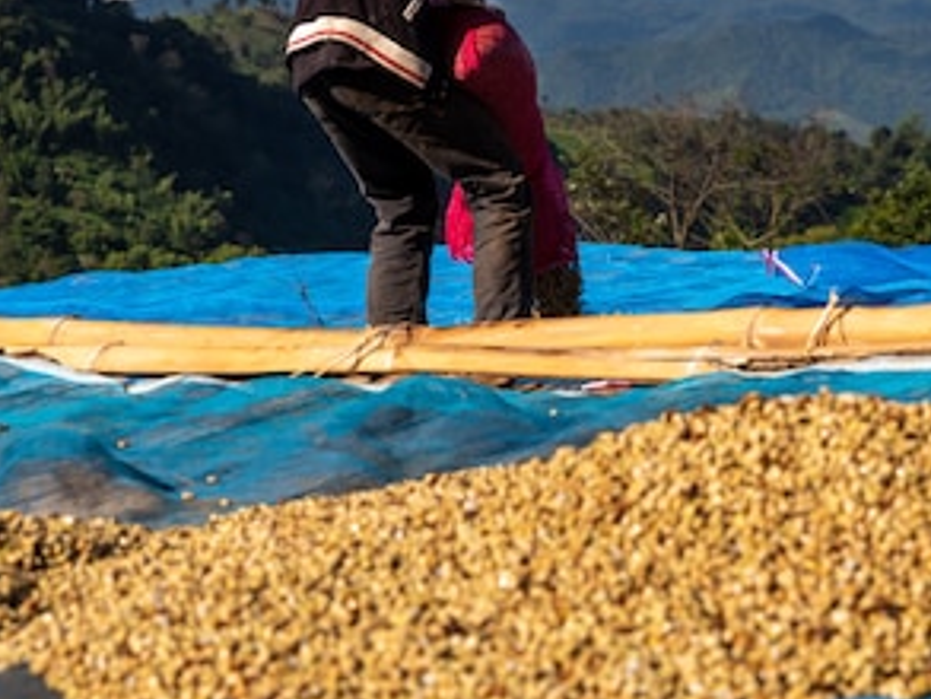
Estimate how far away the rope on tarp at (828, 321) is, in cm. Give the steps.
Endpoints: (841, 292), (809, 353)
Physical size ≈ 13.9 cm
Size in pixels = √((841 - 809)² + (353 - 292)²) = 69 px
Focal length ≈ 1960 px
Distance = focal length × physical size / size in pixels = 1960 × 13.9 / 69 = 394.8 cm
